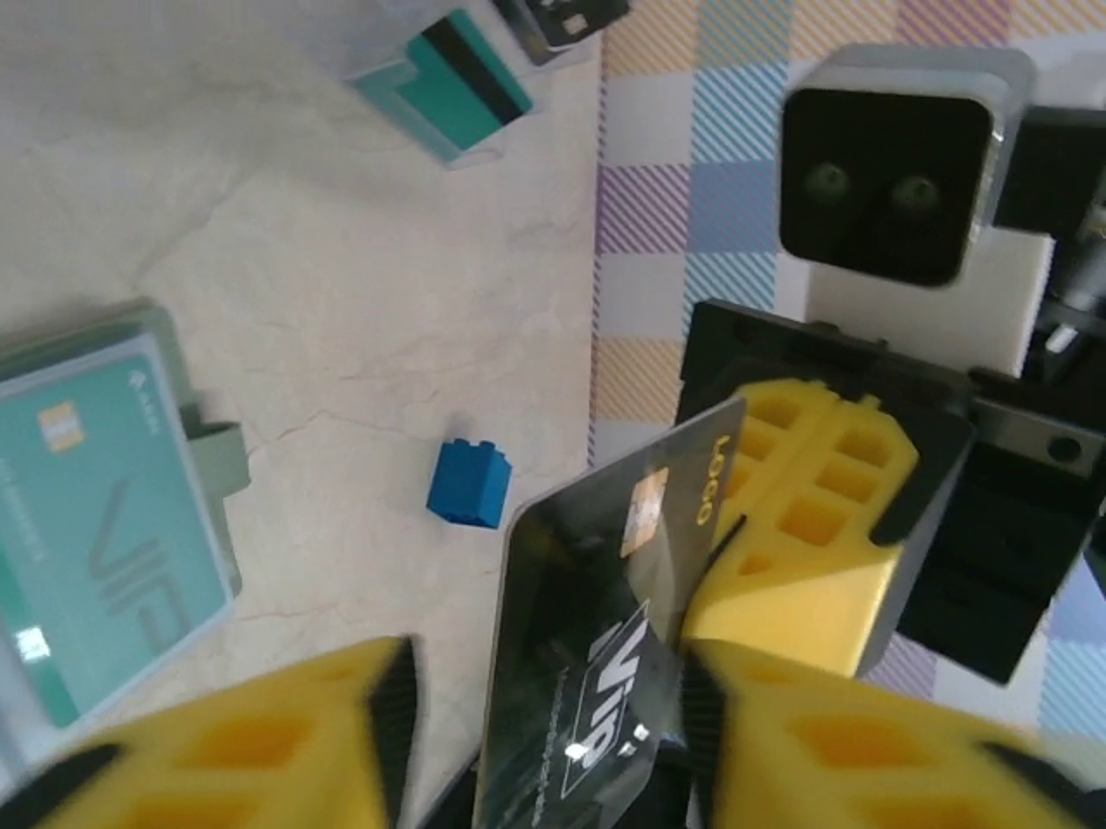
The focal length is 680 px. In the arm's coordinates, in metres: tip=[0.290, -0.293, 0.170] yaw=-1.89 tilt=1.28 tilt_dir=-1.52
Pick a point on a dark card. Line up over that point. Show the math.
Dark card: pixel (597, 664)
Going straight down, the gripper lands at: (549, 673)
Error right in the image ≈ 0.000 m
Error up in the image ≈ 0.002 m
Image right, in the arm's axes = (cos(yaw), sin(yaw)) = (cos(-1.89), sin(-1.89)) = (-0.314, -0.949)
Image up, in the arm's axes = (-sin(yaw), cos(yaw)) = (0.949, -0.314)
Move = error right * image right + error up * image up = 0.000 * (-0.314, -0.949) + 0.002 * (0.949, -0.314) = (0.002, -0.001) m
Goal = tip + move = (0.290, -0.293) + (0.002, -0.001) = (0.292, -0.294) m
Length of the move = sqrt(0.002^2 + (-0.001)^2) = 0.002 m
Already lined up (within 0.02 m)? 0.002 < 0.02, so yes
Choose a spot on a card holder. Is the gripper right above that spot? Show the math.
Card holder: pixel (213, 493)
Going straight down, the gripper lands at: (549, 673)
Error right in the image ≈ 0.080 m, ignoring height (the point only appears left of the landing spot because of the viewpoint)
Error up in the image ≈ 0.001 m
Image right, in the arm's axes = (cos(yaw), sin(yaw)) = (cos(-1.89), sin(-1.89)) = (-0.314, -0.949)
Image up, in the arm's axes = (-sin(yaw), cos(yaw)) = (0.949, -0.314)
Move = error right * image right + error up * image up = 0.080 * (-0.314, -0.949) + 0.001 * (0.949, -0.314) = (-0.024, -0.076) m
Goal = tip + move = (0.290, -0.293) + (-0.024, -0.076) = (0.266, -0.369) m
Length of the move = sqrt((-0.024)^2 + (-0.076)^2) = 0.080 m
Lined up (within 0.02 m)? 0.080 >= 0.02, so no
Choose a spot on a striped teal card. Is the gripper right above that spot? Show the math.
Striped teal card: pixel (458, 78)
Going straight down, the gripper lands at: (549, 673)
Error right in the image ≈ 0.202 m, ignoring height (the point only appears left of the landing spot because of the viewpoint)
Error up in the image ≈ 0.165 m
Image right, in the arm's axes = (cos(yaw), sin(yaw)) = (cos(-1.89), sin(-1.89)) = (-0.314, -0.949)
Image up, in the arm's axes = (-sin(yaw), cos(yaw)) = (0.949, -0.314)
Move = error right * image right + error up * image up = 0.202 * (-0.314, -0.949) + 0.165 * (0.949, -0.314) = (0.093, -0.244) m
Goal = tip + move = (0.290, -0.293) + (0.093, -0.244) = (0.383, -0.537) m
Length of the move = sqrt(0.093^2 + (-0.244)^2) = 0.261 m
Lined up (within 0.02 m)? 0.261 >= 0.02, so no
